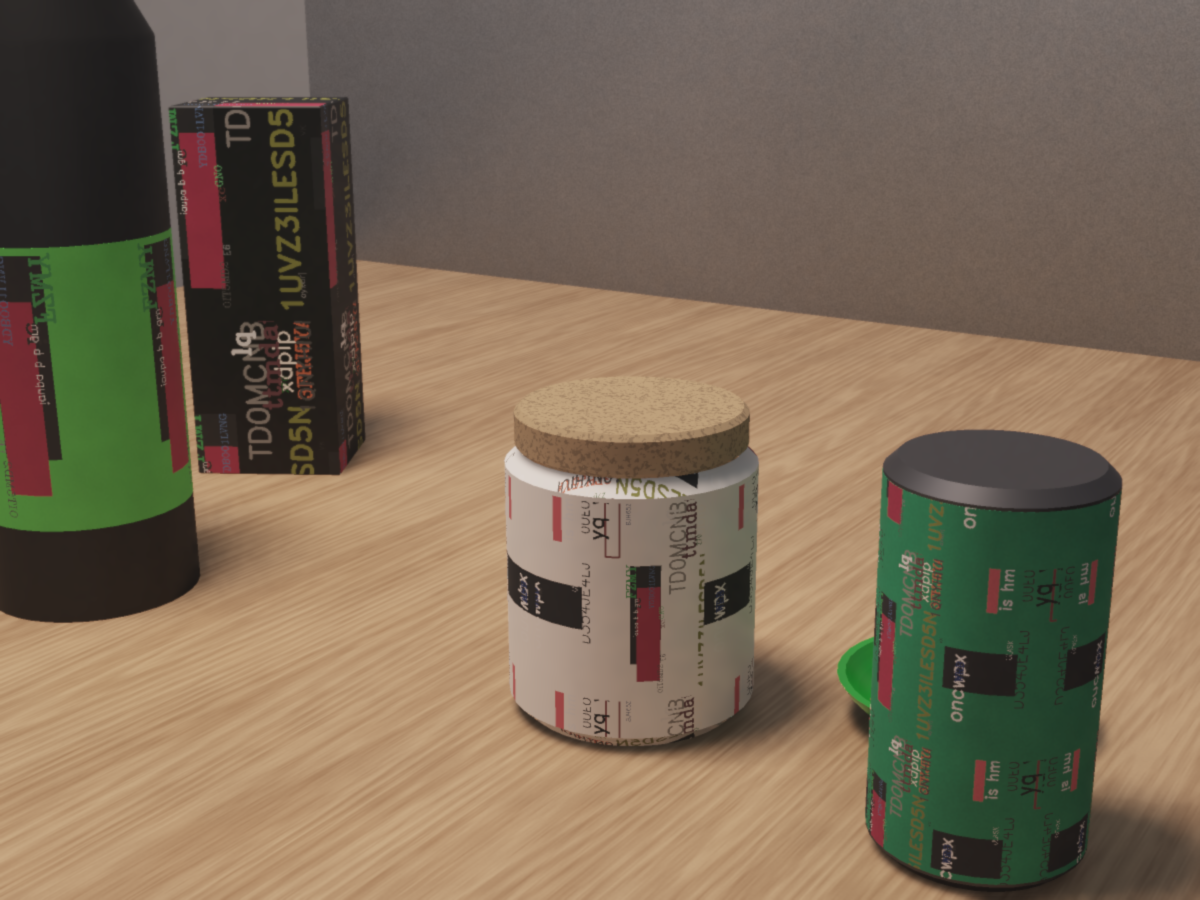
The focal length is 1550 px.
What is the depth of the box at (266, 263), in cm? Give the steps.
True size ≈ 19.6 cm
Opposite edges: (258, 97), (277, 474)
Size in the image = sqrt((277 - 258)^2 + (474 - 97)^2) = 377 px
Depth = focal length * true size / size in the image = 1550 * 19.6 / 377 = 80.6 cm
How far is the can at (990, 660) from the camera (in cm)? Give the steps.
True size ≈ 6.4 cm
Opposite edges: (873, 653), (1104, 667)
Size in the image = sqrt((1104 - 873)^2 + (667 - 653)^2) = 231 px
Depth = focal length * true size / size in the image = 1550 * 6.4 / 231 = 42.9 cm
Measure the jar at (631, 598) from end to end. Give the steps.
True size ≈ 13.3 cm
Opposite edges: (631, 376), (631, 745)
Size in the image = 745 - 376 = 369 px
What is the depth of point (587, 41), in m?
1.276
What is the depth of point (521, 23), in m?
1.307
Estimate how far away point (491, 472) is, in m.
0.832
